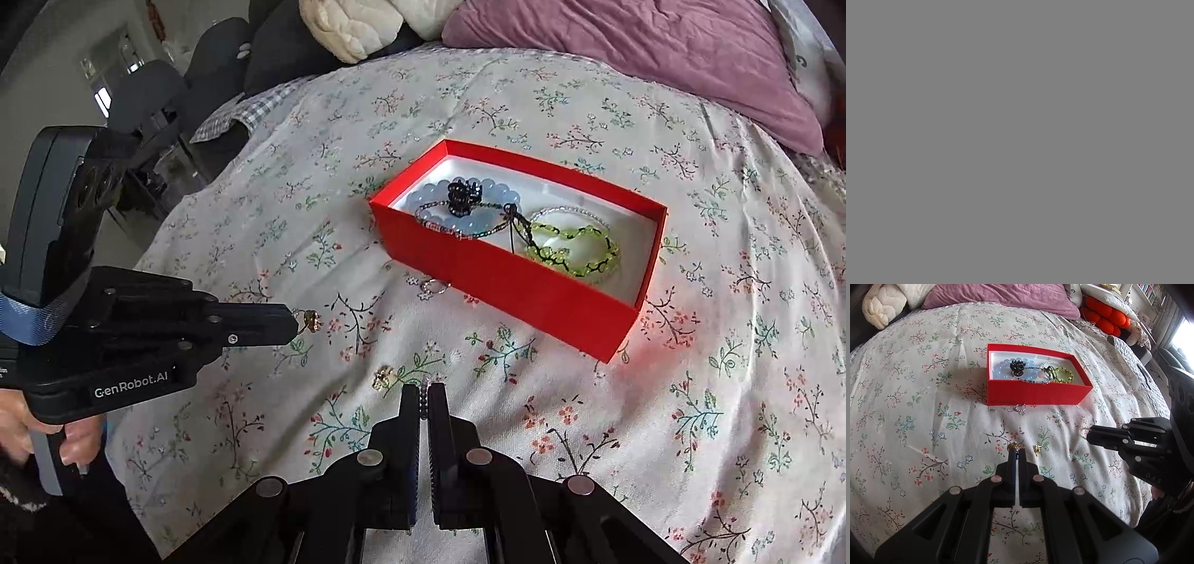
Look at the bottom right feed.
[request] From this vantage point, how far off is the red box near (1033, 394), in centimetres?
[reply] The red box near (1033, 394) appears at a camera distance of 19.7 centimetres.
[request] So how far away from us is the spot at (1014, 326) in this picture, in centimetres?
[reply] Along the camera's viewing axis, the spot at (1014, 326) is 32.0 centimetres out.
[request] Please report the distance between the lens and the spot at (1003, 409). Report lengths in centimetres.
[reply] From the lens, the spot at (1003, 409) is about 20.7 centimetres away.
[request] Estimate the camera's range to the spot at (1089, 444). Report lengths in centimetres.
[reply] Along the camera's viewing axis, the spot at (1089, 444) is 20.3 centimetres out.
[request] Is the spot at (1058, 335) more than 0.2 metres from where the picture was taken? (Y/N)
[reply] Y
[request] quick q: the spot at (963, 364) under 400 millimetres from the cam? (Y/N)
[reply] Y
